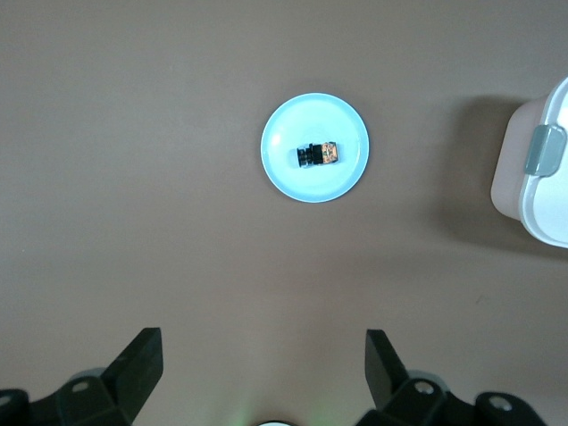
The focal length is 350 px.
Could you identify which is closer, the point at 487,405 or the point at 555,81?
the point at 487,405

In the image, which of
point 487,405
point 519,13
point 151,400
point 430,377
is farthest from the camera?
point 151,400

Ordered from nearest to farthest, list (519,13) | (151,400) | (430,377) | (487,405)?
(487,405) < (519,13) < (430,377) < (151,400)

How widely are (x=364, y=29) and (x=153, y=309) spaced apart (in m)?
0.644

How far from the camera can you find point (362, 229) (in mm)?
629

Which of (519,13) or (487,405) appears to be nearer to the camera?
(487,405)

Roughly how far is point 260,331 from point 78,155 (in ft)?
1.574

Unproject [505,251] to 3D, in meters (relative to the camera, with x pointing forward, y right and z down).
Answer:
(0.617, 0.401, 0.069)

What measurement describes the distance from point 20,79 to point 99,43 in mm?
164

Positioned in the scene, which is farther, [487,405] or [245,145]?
[245,145]

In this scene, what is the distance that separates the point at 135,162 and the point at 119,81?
0.144 meters

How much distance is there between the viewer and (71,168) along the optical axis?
2.133 feet

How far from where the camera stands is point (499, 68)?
574 mm

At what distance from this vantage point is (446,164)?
603 millimetres

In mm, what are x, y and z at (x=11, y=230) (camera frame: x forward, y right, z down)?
(677, -536, 35)

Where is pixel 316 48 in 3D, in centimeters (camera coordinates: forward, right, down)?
(59.0, 5.6, -28.0)

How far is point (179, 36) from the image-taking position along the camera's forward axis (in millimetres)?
603

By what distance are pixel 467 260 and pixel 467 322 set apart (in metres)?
0.122

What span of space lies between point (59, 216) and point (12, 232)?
104mm

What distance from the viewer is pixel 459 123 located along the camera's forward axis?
59.1 centimetres

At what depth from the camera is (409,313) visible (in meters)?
0.646

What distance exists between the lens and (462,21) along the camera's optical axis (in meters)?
0.568

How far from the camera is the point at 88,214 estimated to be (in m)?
0.661
